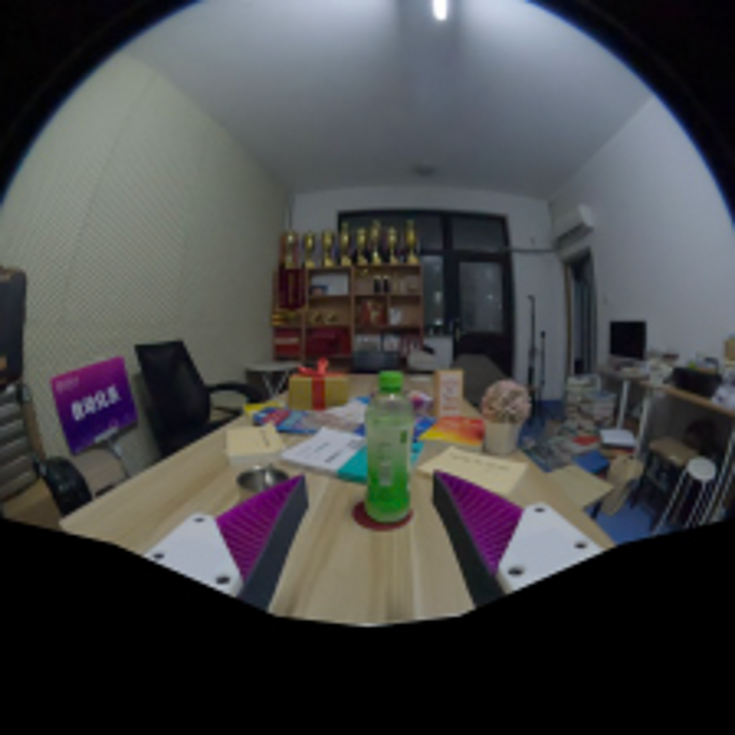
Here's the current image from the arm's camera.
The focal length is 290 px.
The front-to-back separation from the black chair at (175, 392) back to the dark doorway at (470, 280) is 1.93 m.
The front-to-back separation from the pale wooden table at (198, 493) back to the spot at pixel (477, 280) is 2.85 m.
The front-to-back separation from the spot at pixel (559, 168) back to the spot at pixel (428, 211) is 1.11 m.
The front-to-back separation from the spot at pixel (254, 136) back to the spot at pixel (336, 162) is 0.70 m.
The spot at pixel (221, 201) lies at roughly 1.92 m from the camera.
